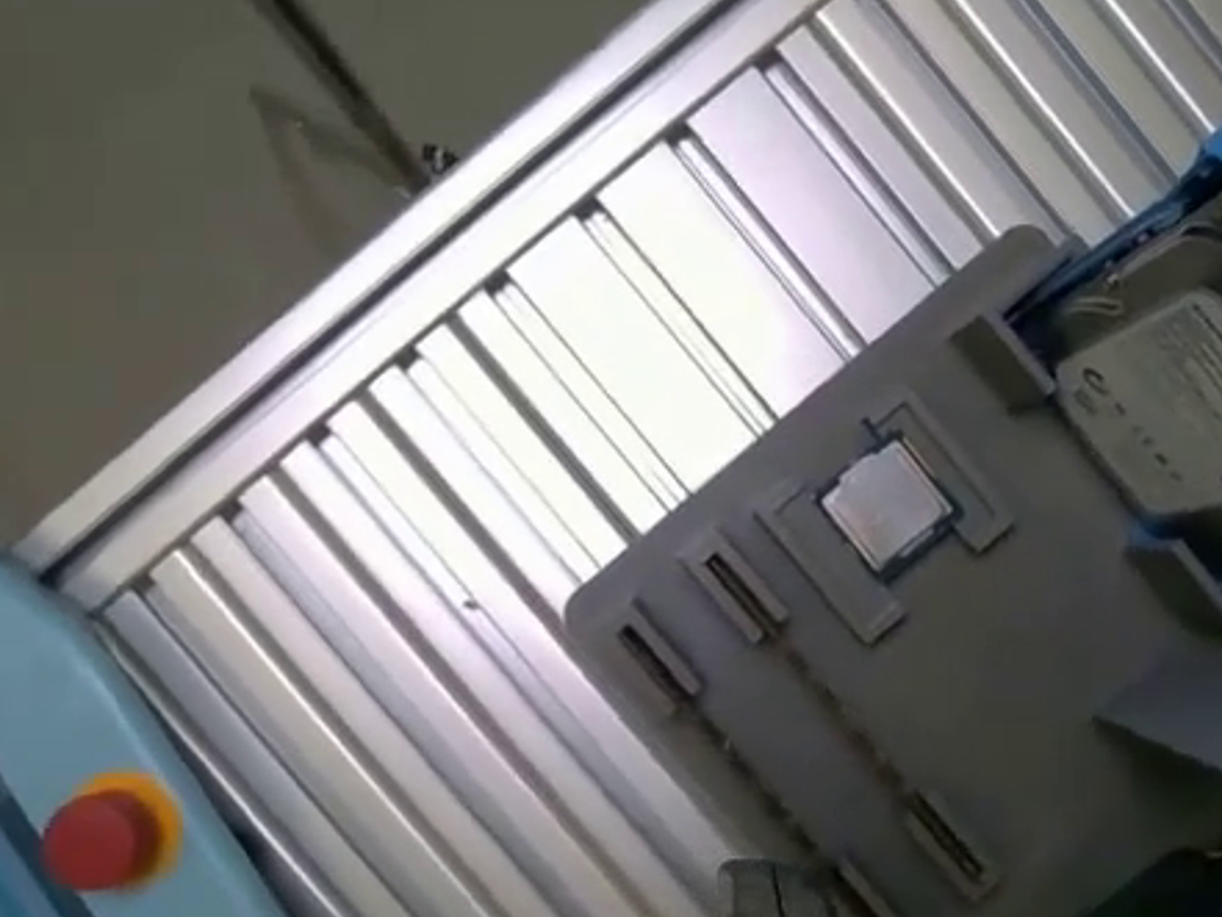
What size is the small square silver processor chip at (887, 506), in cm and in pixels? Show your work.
Physical size: about 3.4 cm
Edge pixels: (854, 462), (917, 547)
Apparent size = sqrt((917 - 854)^2 + (547 - 462)^2) = 106 px
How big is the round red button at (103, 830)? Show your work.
Physical size: about 3.0 cm
Edge pixels: (103, 790), (103, 890)
Apparent size = 890 - 790 = 100 px
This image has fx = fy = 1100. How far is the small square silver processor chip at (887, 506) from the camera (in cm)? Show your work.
Distance = focal length * physical size / apparent size = 1100 * 3.4 / 106 = 35.3 cm
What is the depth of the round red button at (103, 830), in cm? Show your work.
Distance = focal length * physical size / apparent size = 1100 * 3.0 / 100 = 33.0 cm
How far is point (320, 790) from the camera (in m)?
0.377
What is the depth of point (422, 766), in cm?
37.6
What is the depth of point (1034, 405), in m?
0.363
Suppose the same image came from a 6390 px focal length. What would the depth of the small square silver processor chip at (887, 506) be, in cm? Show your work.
Distance = focal length * physical size / apparent size = 6390 * 3.4 / 106 = 205.0 cm
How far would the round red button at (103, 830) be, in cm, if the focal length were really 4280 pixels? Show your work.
Distance = focal length * physical size / apparent size = 4280 * 3.0 / 100 = 128.4 cm
